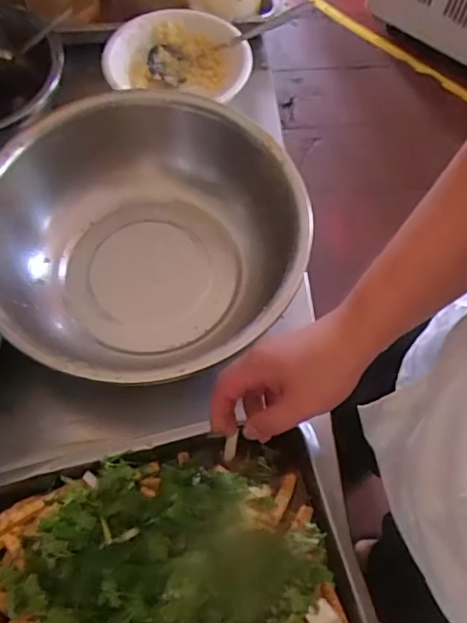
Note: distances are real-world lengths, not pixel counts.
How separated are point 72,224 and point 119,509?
1.437 ft

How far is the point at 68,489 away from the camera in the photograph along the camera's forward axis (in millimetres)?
510

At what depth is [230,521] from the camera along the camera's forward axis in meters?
0.465

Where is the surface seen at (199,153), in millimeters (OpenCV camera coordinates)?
(-46, -212, 728)

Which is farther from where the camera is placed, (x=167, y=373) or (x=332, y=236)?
(x=332, y=236)

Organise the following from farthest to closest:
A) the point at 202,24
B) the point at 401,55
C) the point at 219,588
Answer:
the point at 401,55 > the point at 202,24 > the point at 219,588

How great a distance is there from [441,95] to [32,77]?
185.8 cm

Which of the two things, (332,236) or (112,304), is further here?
(332,236)

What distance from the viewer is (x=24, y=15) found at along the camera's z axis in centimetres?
81.5

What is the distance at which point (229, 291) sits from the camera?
71.8 centimetres

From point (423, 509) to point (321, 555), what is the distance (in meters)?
0.106

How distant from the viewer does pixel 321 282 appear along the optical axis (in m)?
1.683

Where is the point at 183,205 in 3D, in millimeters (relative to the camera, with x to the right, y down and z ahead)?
(-71, -149, 760)

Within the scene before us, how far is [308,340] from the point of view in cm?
42.7

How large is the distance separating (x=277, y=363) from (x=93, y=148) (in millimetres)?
441

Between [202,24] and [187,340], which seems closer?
[187,340]

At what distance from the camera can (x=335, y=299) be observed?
1706mm

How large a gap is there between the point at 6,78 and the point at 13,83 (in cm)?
1.1

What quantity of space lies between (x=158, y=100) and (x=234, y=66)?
0.707 feet

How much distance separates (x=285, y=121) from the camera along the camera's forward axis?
83.15 inches

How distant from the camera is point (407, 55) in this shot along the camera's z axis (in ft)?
7.706

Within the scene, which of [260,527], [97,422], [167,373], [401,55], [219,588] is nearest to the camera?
[219,588]

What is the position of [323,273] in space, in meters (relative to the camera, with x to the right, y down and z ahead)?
(0.283, -0.118, 1.677)
